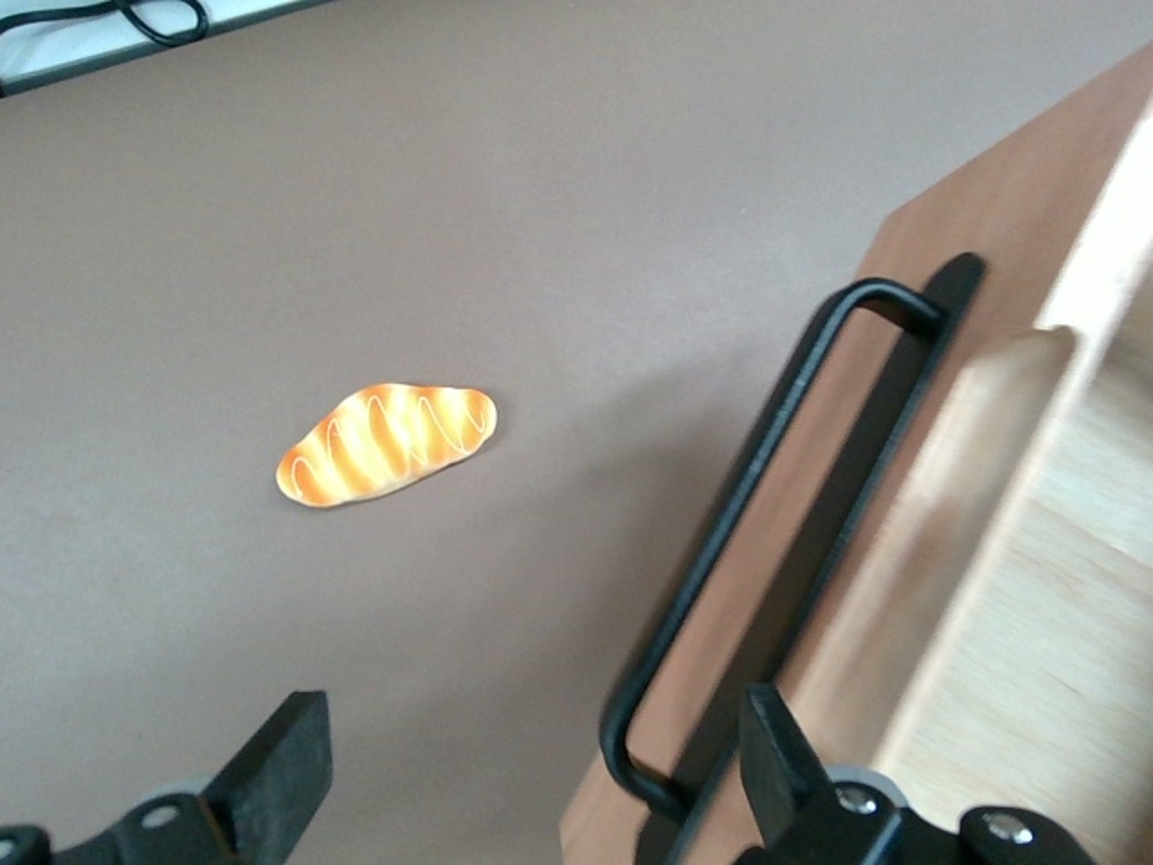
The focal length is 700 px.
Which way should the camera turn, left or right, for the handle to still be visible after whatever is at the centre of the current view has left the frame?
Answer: right
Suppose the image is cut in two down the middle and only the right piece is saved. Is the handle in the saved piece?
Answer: yes
